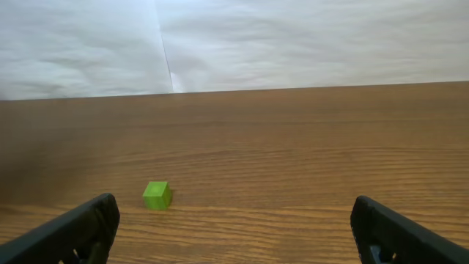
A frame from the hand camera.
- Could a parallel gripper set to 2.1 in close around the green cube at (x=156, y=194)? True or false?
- true
